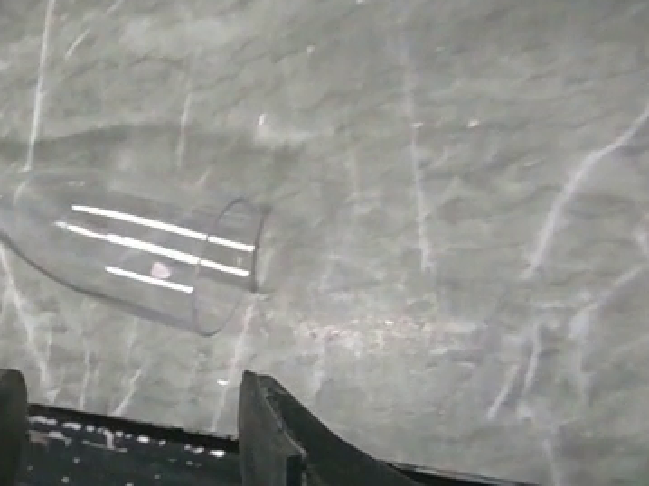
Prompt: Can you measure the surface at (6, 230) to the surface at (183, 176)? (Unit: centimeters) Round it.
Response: 11 cm

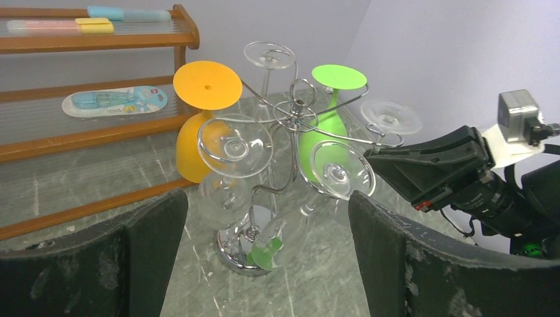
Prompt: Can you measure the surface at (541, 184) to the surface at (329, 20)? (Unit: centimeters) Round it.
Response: 68 cm

